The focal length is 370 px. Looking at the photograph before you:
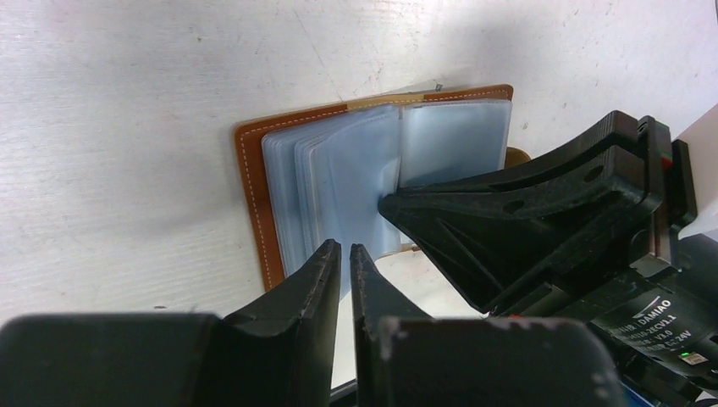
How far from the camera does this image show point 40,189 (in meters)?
0.133

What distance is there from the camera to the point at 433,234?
196mm

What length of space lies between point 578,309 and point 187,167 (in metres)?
0.173

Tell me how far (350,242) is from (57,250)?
0.431ft

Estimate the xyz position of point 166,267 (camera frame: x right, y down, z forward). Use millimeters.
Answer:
(-89, 28, 171)

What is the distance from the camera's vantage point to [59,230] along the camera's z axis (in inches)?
5.59

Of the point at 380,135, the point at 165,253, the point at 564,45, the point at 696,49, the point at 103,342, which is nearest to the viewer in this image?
the point at 103,342

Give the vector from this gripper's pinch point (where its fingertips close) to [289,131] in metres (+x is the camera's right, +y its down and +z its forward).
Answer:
(-0.026, -0.052, 0.021)

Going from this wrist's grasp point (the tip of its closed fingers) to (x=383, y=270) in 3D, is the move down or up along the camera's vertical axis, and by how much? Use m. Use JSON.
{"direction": "down", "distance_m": 0.025}

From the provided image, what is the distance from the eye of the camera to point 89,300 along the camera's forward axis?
0.523 feet

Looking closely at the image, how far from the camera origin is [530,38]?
229mm

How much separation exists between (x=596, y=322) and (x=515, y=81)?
0.156 meters

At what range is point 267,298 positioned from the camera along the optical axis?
88 millimetres

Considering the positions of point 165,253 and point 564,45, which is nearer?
point 165,253

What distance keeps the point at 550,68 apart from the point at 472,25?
0.085m

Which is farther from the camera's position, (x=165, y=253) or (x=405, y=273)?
(x=405, y=273)

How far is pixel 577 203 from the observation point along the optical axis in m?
0.130

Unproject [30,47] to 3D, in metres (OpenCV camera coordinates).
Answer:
(-0.105, -0.051, 0.116)

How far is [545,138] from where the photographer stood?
0.283m

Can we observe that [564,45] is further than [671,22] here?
No

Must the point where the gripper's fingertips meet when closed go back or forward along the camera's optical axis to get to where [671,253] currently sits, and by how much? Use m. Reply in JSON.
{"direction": "back", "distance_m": 0.038}

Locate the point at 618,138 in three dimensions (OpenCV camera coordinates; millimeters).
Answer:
(101, -27, 140)

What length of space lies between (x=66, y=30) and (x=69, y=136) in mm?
35

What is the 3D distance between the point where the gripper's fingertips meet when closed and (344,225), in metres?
0.050

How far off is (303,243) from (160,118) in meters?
0.089

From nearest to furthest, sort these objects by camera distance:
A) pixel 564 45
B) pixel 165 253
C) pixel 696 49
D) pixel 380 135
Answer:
pixel 165 253 → pixel 380 135 → pixel 564 45 → pixel 696 49

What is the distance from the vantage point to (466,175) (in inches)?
8.54
